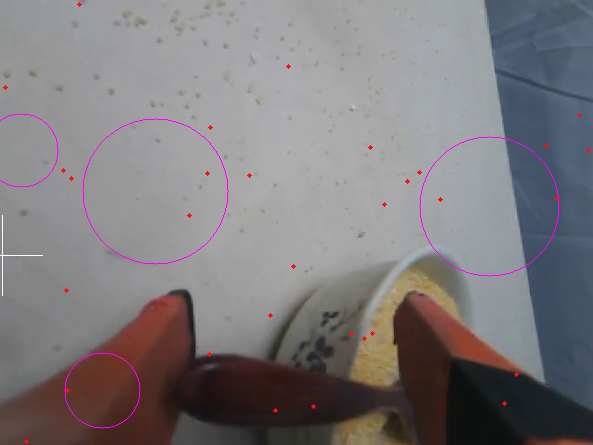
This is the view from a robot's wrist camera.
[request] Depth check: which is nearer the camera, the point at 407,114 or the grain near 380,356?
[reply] grain near 380,356
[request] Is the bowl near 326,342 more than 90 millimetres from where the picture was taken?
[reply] yes
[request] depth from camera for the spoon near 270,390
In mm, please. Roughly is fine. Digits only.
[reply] 102
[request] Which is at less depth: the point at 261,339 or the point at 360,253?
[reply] point at 261,339
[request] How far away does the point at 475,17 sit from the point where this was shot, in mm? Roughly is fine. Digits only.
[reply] 340
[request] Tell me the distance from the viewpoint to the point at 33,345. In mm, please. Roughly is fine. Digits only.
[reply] 121
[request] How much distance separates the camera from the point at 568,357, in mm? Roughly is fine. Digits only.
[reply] 683
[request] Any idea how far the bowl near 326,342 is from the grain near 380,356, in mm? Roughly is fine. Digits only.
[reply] 29
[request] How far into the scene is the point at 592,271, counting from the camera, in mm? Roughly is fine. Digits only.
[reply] 581
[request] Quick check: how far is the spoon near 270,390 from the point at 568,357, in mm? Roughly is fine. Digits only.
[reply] 736
